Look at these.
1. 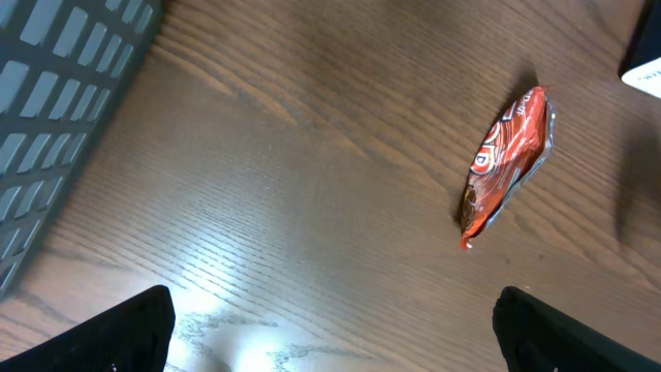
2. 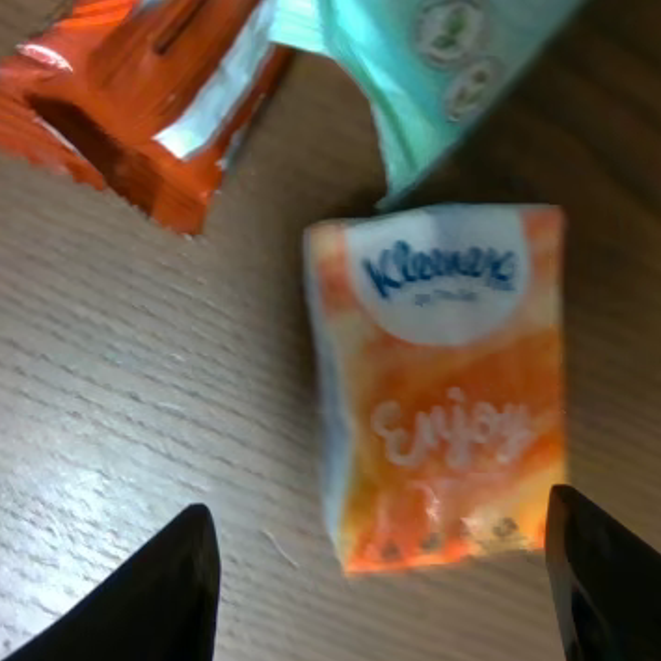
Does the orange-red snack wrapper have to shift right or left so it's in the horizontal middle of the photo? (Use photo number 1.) Left.
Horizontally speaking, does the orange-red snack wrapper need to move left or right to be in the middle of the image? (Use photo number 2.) Right.
